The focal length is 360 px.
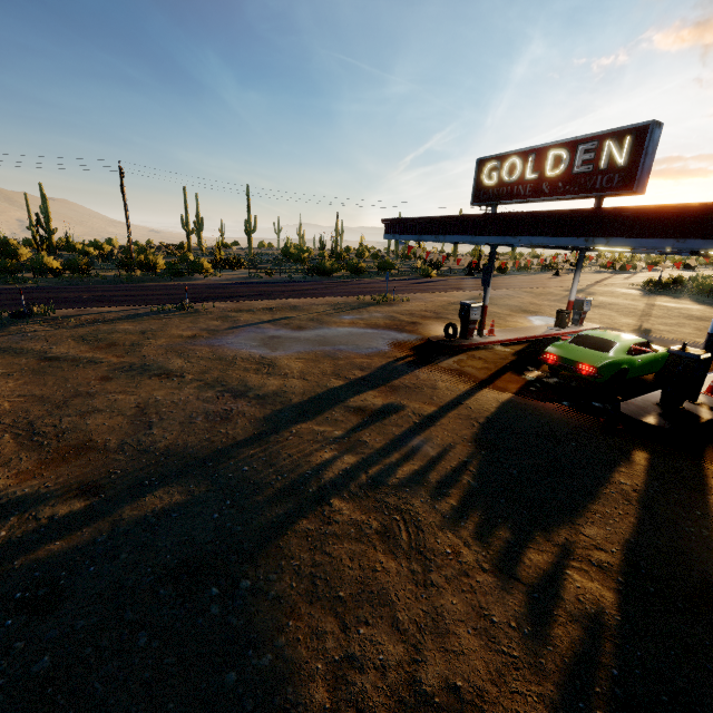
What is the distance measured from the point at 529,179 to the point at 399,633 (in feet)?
39.8

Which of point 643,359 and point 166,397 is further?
point 643,359

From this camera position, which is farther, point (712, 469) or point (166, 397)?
point (166, 397)

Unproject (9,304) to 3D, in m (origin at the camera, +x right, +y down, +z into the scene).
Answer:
(-16.78, -2.50, 17.23)

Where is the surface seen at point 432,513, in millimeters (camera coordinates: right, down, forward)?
(1177, 2413, 5496)

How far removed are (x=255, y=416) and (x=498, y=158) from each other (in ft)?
37.1

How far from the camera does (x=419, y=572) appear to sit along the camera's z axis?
455cm

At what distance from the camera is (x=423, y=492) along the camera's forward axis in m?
5.91

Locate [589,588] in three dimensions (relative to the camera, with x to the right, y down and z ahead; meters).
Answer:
(2.85, 2.84, 4.36)

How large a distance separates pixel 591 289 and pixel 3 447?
1632 inches

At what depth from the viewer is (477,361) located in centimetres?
1276

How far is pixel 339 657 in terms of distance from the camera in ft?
11.8

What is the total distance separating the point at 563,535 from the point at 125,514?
643cm

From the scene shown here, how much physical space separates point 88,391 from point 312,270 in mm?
26306

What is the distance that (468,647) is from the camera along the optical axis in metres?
3.68

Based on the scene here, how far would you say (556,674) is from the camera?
3461mm

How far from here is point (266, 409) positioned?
8469 millimetres

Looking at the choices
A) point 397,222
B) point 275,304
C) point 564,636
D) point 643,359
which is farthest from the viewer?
point 275,304

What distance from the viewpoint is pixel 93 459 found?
6.52 m

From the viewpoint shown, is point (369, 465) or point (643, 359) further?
point (643, 359)

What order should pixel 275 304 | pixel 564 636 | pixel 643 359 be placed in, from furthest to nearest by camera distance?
1. pixel 275 304
2. pixel 643 359
3. pixel 564 636

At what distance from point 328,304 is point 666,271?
2990 inches

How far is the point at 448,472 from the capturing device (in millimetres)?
6473
